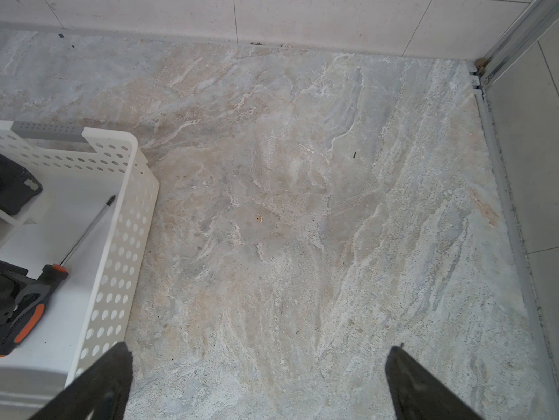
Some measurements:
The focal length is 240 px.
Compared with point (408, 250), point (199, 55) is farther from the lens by 10.7cm.
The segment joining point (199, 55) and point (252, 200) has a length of 28.2cm.
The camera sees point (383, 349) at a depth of 27.3cm.
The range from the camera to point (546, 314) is 30.6cm.
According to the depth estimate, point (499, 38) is 42.0cm from the camera.
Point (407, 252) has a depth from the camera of 31.2cm.
